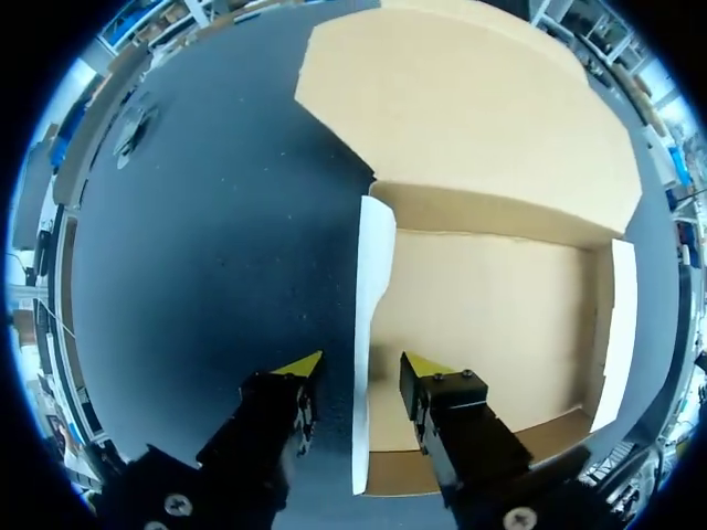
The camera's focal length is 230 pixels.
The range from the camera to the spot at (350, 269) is 13 centimeters.
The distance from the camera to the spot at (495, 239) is 13 centimeters.
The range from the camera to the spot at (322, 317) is 12 centimeters.
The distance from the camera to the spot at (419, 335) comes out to 12 centimeters.
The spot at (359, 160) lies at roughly 13 centimeters from the camera.
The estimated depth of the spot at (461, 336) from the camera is 12 centimeters.
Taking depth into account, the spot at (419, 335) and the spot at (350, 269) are 5 centimeters apart.
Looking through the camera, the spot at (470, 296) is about 12 centimeters away.
